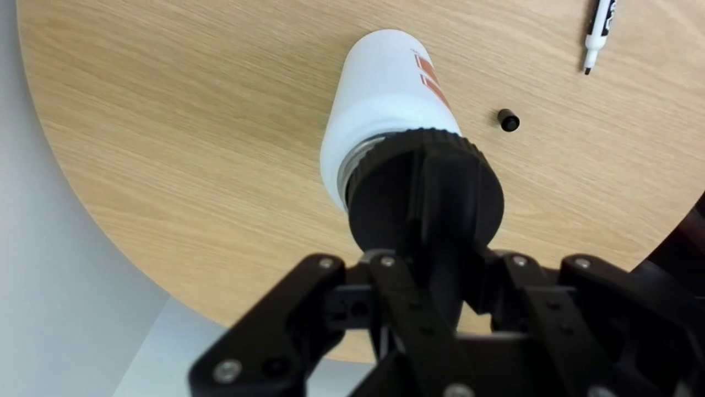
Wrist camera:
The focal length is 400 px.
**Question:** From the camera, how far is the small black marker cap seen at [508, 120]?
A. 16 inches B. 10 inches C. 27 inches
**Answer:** A.

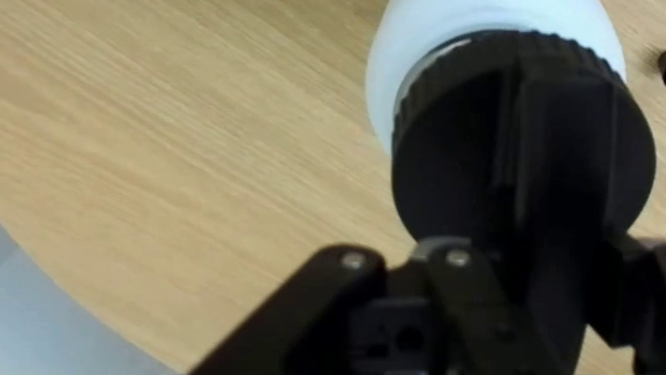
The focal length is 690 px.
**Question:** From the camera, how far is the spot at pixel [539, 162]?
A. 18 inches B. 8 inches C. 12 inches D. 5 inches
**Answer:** D.

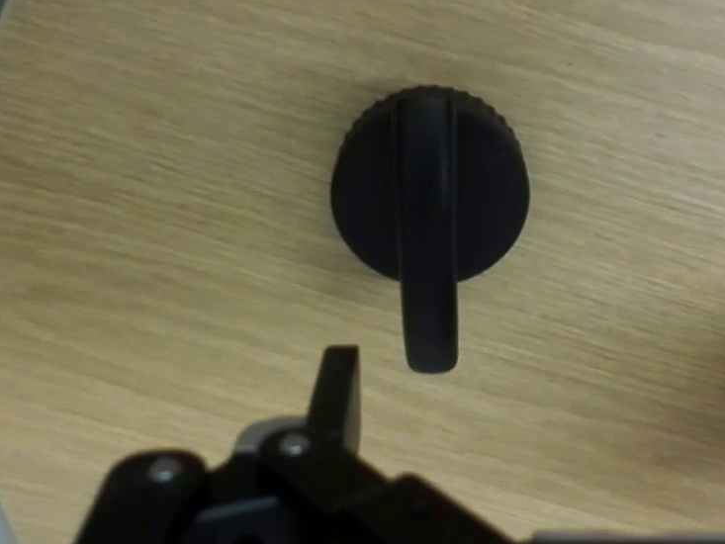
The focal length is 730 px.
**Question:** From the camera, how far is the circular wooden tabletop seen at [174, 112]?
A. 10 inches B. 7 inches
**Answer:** A.

